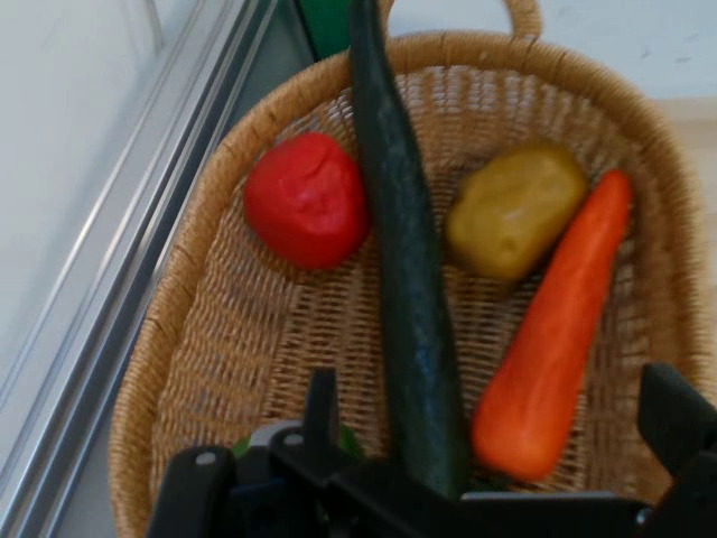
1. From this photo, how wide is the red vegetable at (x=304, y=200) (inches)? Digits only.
2.7
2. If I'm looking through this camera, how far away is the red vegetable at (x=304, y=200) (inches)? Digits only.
14.4
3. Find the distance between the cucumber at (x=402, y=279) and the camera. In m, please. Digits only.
0.337
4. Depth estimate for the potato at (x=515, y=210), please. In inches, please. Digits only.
13.7
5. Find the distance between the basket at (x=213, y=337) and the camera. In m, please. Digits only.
0.376
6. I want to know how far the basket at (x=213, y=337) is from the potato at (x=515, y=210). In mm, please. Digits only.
177
